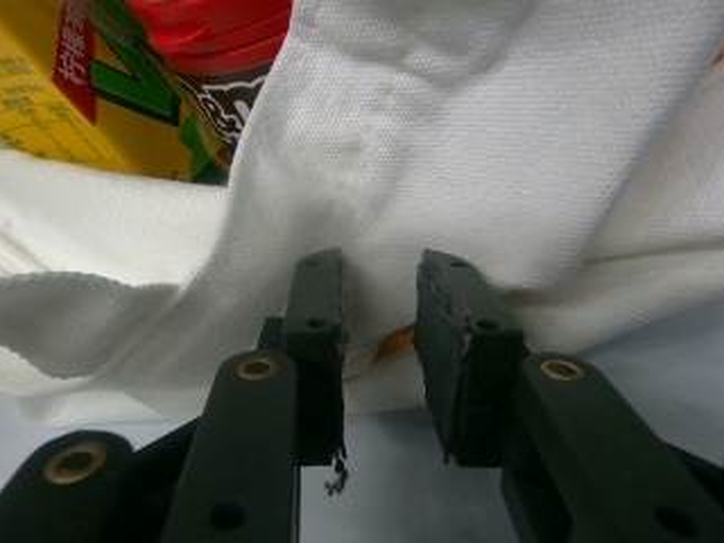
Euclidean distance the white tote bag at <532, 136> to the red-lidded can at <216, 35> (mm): 62
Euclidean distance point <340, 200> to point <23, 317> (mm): 63
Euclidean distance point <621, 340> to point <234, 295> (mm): 85
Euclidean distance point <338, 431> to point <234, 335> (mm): 29
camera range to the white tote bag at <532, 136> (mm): 85
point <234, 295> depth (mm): 92
